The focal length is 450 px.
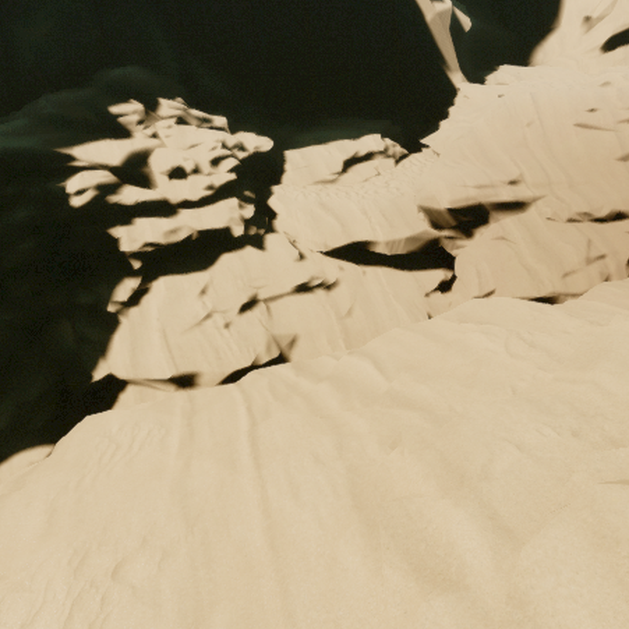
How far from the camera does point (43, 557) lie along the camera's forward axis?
521cm

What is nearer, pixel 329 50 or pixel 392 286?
pixel 392 286

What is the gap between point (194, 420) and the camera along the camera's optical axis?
296 inches

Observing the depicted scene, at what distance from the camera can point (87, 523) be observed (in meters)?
5.70

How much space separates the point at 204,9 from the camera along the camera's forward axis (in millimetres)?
17372

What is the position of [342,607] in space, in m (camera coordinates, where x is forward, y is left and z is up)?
(3.50, -0.23, -2.38)

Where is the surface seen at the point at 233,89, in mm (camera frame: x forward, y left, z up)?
(17902, 3113, 8688)

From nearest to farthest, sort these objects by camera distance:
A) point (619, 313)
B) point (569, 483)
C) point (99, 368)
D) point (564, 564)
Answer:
point (564, 564) → point (569, 483) → point (619, 313) → point (99, 368)

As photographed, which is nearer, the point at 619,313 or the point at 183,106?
the point at 619,313

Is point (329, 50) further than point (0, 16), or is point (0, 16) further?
point (329, 50)

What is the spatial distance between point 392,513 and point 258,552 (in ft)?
5.63

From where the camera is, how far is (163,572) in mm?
4670

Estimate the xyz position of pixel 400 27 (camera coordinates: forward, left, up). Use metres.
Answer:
(18.91, -3.59, 11.78)

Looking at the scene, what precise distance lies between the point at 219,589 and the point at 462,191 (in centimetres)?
1240

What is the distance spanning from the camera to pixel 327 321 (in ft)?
42.6

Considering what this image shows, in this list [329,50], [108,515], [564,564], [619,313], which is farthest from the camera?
[329,50]

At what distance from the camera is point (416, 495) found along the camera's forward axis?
3.69 m

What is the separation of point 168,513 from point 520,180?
14.1 meters

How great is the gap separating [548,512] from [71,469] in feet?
22.5

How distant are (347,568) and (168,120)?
15245 millimetres

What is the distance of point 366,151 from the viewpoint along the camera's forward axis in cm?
1705

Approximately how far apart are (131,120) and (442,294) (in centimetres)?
1121

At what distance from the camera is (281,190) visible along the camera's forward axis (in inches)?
614
